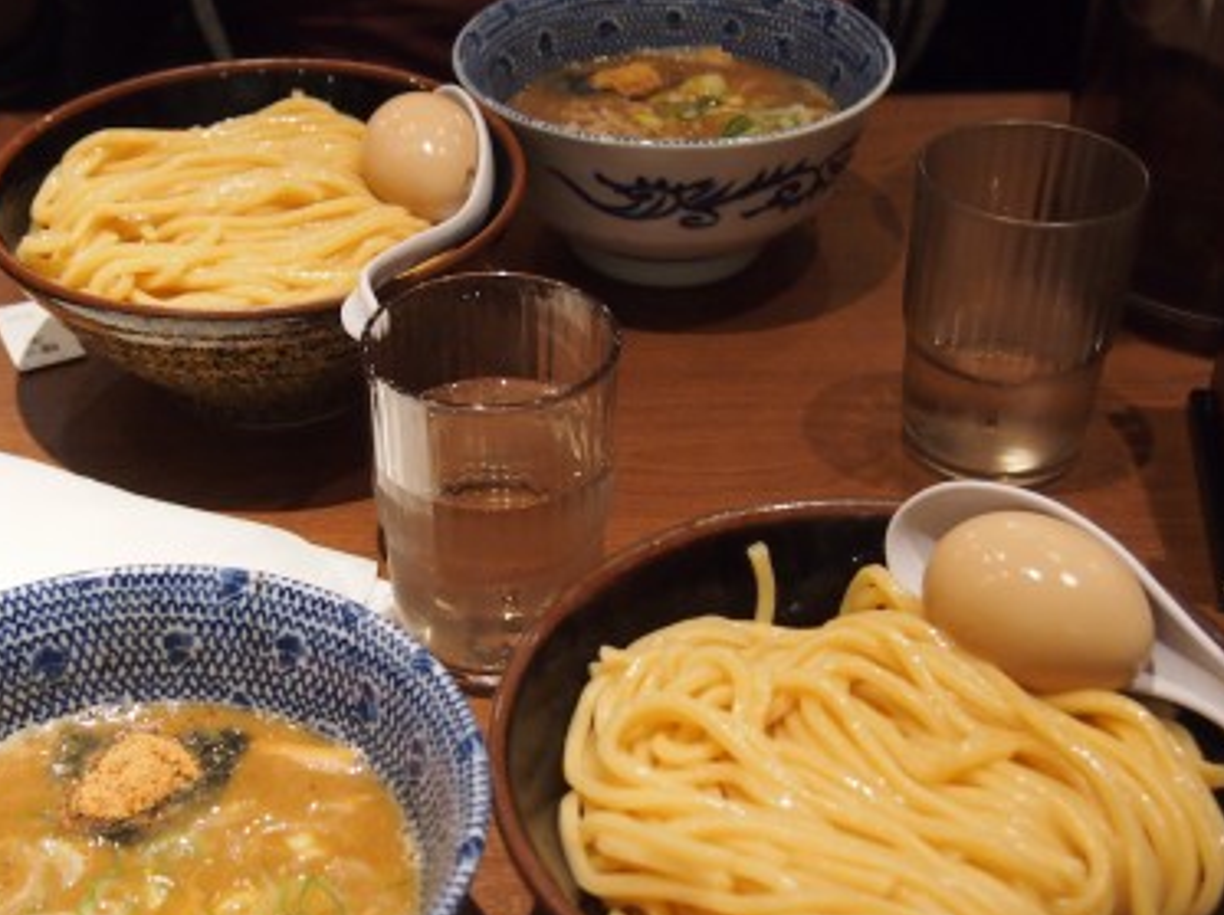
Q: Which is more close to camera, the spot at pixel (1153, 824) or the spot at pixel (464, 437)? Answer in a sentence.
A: Of the spot at pixel (1153, 824) and the spot at pixel (464, 437), the one in front from the camera's view is the spot at pixel (1153, 824).
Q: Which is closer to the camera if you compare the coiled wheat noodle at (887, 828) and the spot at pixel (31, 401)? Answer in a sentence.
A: Of the coiled wheat noodle at (887, 828) and the spot at pixel (31, 401), the camera is closer to the coiled wheat noodle at (887, 828).
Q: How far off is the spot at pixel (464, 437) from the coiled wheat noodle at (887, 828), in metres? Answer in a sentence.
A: The coiled wheat noodle at (887, 828) and the spot at pixel (464, 437) are 0.186 metres apart.
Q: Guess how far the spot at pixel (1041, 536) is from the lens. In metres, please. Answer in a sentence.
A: From the viewpoint of this photo, the spot at pixel (1041, 536) is 0.669 metres away.
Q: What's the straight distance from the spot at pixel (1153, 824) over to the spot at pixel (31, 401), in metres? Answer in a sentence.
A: The spot at pixel (31, 401) lies at a distance from the spot at pixel (1153, 824) of about 0.417 metres.
